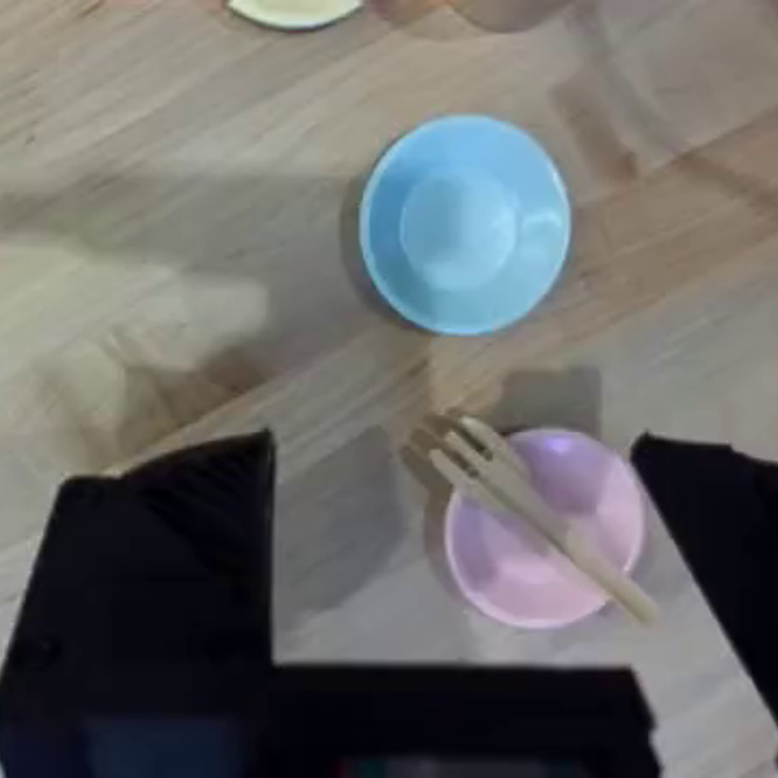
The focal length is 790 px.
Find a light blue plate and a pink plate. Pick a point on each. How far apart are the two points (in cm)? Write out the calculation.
Light blue plate: pixel (465, 197), depth ≈ 29.6 cm
Pink plate: pixel (524, 584), depth ≈ 31.3 cm
Gap in the image plane ≈ 15.2 cm
Depth gap = 31.3 − 29.6 = 1.7 cm
Straight-line distance = √(gap in the image plane² + depth gap²) = √(15.2² + 1.7²) = 15.3 cm
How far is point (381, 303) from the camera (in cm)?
30.2
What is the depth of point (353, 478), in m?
0.31
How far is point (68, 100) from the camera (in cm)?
28.4
